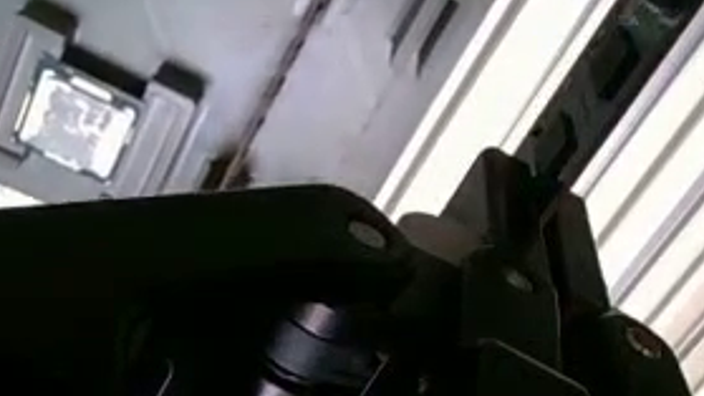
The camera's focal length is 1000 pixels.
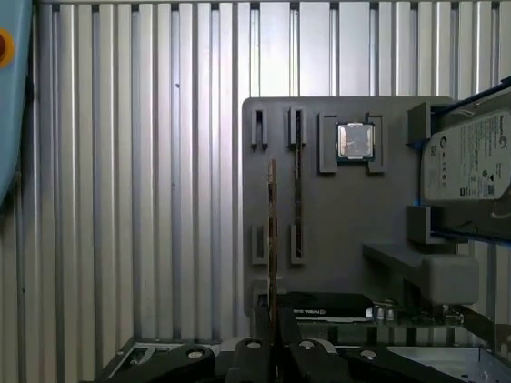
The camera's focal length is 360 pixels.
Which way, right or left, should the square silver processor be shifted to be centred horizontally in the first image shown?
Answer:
Right
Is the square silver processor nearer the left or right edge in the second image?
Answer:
Right
